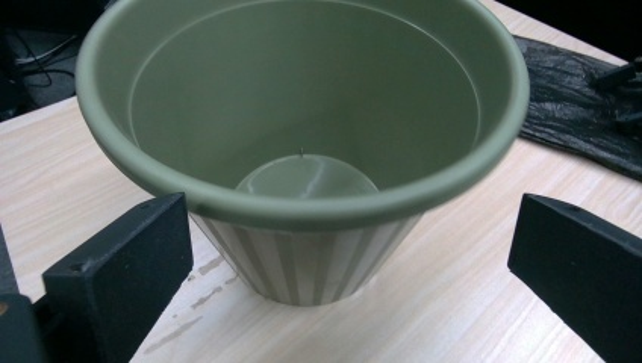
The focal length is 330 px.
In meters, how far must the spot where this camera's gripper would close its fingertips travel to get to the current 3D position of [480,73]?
0.14

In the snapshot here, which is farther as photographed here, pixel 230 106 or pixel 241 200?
pixel 230 106

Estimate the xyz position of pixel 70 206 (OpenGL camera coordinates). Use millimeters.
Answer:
(-257, -25, -334)

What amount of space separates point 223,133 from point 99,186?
0.17 m

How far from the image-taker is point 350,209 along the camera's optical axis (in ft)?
0.36

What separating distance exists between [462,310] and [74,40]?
2015mm

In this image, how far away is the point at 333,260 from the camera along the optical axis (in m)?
0.17

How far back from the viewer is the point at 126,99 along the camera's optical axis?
17.5 centimetres

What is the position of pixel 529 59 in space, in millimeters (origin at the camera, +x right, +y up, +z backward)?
(319, 187, -500)

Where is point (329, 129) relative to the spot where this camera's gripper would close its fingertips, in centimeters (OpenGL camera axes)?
(-0.1, 6.1, -22.0)

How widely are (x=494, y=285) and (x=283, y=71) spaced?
270 millimetres

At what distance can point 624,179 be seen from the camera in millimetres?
373

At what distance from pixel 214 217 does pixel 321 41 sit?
0.693 feet

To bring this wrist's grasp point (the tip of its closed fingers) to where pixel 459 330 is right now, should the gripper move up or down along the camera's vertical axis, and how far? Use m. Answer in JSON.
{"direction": "down", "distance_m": 0.117}

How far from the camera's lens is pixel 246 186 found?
33.7cm

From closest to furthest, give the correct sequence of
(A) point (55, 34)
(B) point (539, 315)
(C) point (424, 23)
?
(C) point (424, 23) → (B) point (539, 315) → (A) point (55, 34)

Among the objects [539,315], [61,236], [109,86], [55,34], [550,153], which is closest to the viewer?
[109,86]

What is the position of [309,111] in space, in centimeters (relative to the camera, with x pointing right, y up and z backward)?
(-1.1, 6.9, -32.2)

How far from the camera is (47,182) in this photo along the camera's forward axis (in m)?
0.35

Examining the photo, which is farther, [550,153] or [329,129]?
[550,153]

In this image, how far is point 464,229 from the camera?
12.94 inches

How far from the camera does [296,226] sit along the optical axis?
4.38 inches

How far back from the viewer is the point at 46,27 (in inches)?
60.08

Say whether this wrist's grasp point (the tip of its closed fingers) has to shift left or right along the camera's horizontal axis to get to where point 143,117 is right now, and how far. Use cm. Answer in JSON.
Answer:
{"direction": "left", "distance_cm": 11.3}

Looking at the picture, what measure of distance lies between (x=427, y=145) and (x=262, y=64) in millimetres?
152

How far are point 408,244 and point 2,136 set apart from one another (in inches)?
18.81

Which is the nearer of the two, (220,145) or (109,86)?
(109,86)
